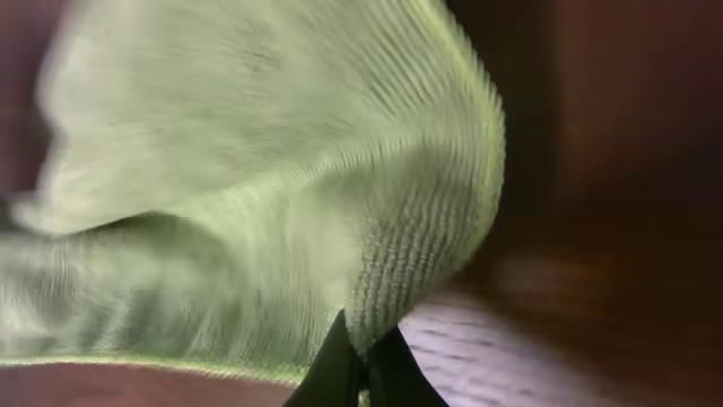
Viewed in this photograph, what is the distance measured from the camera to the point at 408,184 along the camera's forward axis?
0.11m

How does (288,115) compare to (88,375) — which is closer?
(288,115)

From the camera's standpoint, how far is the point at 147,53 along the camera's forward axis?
18.0 cm

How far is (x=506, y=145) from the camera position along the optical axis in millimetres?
101

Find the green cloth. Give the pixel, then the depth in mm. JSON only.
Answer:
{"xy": [282, 193], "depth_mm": 145}

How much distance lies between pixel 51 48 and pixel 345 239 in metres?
0.28

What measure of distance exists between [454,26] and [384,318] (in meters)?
0.08

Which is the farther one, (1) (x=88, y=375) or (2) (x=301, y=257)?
(1) (x=88, y=375)

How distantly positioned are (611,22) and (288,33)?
0.318 feet

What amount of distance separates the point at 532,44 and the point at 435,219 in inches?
2.10

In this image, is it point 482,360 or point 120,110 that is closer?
point 482,360

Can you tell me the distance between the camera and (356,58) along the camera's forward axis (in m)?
0.12

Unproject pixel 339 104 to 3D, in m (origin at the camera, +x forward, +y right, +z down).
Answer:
(0.122, -0.006, -0.032)

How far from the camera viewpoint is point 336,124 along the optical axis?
124mm

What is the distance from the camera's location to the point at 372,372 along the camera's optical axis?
2.54 inches

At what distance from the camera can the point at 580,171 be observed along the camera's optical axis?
3.61 inches

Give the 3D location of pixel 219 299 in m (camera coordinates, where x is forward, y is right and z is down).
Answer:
(0.165, -0.062, 0.044)

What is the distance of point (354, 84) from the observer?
0.389 ft
